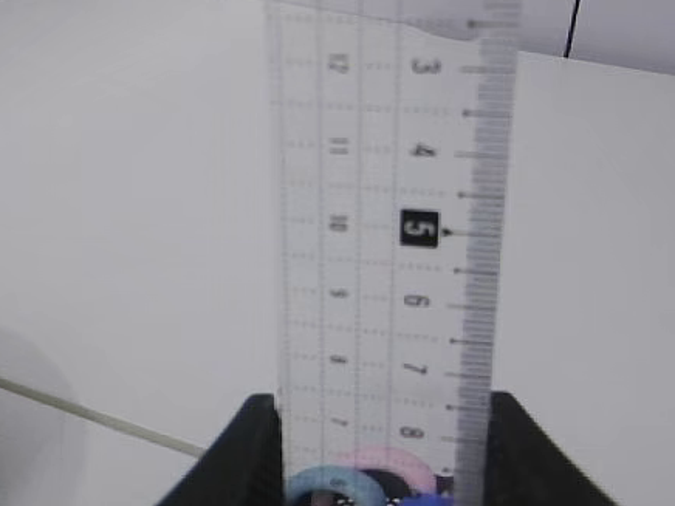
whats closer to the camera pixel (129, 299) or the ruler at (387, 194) The ruler at (387, 194).
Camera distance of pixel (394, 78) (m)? 0.097 m.
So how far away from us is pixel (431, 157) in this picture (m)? 0.098 m.
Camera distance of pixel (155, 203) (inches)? 18.5 in.
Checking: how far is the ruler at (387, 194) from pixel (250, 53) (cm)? 63.0 cm.
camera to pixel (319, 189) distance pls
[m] 0.102 m.
